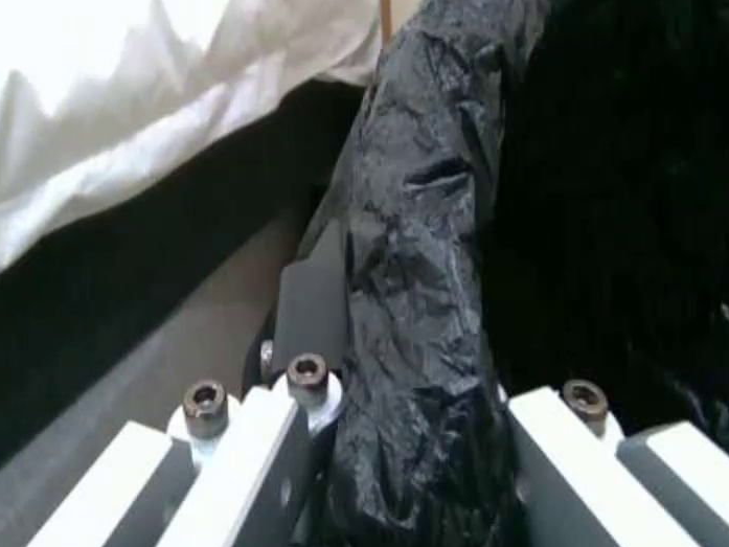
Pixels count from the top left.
What's the camera's distance to point x=29, y=175? [m]
0.274 m

What's the camera's distance to point x=70, y=229? [m]
0.335 m

What's the camera's distance to point x=150, y=396? [m]
0.444 m

What's the camera's distance to point x=217, y=248? [m]
0.513 m

What's the camera's distance to point x=354, y=51? [m]
0.581 m

What's the camera's distance to point x=225, y=103? [m]
0.427 m

Need depth of point x=122, y=306 from the camera. [m]
0.400 m

